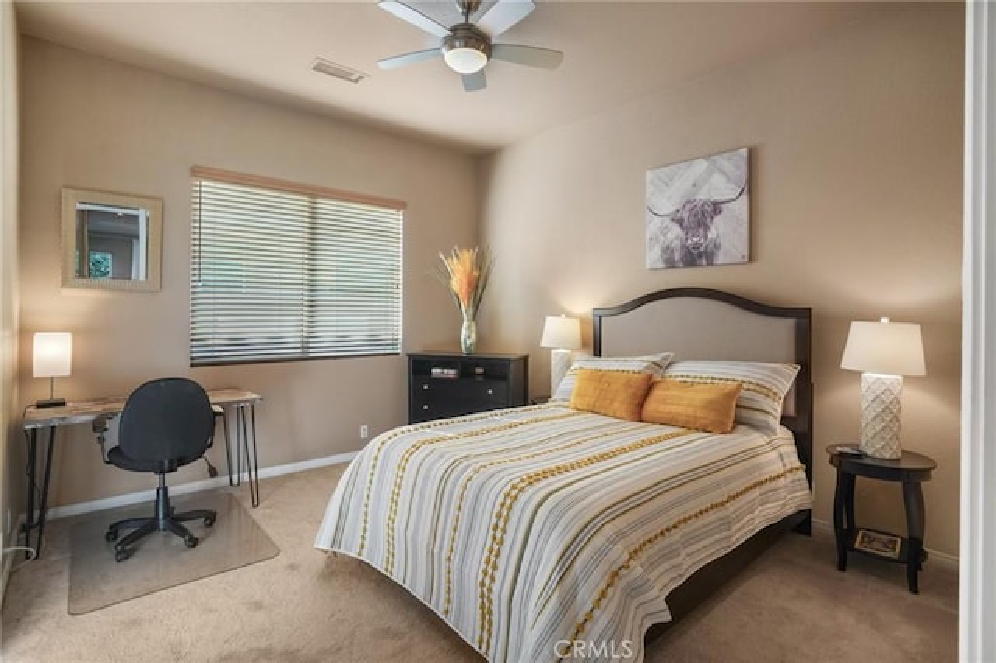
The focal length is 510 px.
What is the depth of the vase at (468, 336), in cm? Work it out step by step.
Opposite edges: (468, 319), (468, 354)
Real size: about 32.6 cm
Size in the image = 354 - 319 = 35 px
Depth = focal length * real size / size in the image = 510 * 32.6 / 35 = 475.0 cm
